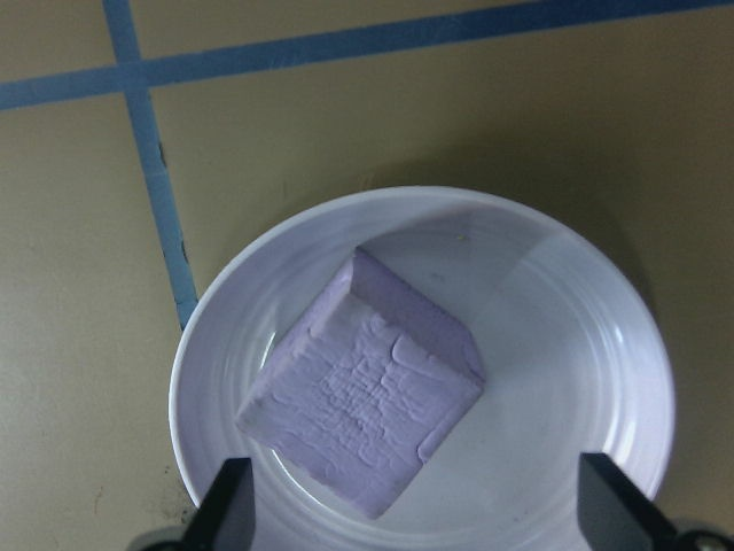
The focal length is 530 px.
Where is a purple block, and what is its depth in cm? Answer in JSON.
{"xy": [361, 397], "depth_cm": 17.7}
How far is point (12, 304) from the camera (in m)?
0.24
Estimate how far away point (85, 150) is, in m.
0.21
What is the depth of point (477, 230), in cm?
20.5
